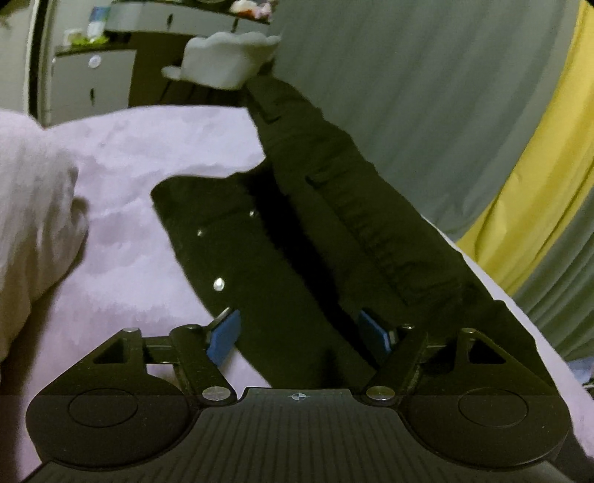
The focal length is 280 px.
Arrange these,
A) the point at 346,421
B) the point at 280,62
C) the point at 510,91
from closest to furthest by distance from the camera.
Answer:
1. the point at 346,421
2. the point at 510,91
3. the point at 280,62

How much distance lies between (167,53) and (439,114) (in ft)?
4.166

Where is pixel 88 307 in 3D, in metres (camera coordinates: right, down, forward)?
(-0.146, 0.039, 0.146)

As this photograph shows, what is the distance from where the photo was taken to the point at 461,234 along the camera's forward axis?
0.958 m

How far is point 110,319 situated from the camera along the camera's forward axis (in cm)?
14.8

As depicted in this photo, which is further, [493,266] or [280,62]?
[280,62]

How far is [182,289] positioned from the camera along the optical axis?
0.183 meters

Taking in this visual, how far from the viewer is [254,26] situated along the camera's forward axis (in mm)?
1184

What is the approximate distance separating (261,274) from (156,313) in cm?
8.7

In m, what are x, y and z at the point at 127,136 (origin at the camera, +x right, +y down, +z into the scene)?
(-0.232, -0.153, 0.294)

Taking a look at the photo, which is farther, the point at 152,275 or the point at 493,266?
the point at 493,266

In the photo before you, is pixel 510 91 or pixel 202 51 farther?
pixel 202 51

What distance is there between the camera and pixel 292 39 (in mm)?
1187

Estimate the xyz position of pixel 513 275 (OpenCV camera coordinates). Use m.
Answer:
(0.875, 0.102, 0.893)

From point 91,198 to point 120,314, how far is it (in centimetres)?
13.4

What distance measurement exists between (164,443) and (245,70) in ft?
4.677

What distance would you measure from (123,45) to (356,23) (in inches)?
42.16

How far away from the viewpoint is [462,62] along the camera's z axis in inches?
29.75

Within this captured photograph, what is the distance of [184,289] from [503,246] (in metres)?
1.076

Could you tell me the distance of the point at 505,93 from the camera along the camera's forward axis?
0.697m

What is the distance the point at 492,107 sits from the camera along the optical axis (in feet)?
2.468

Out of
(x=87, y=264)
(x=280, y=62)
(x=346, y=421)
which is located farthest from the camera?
(x=280, y=62)

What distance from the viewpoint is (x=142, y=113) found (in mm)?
352
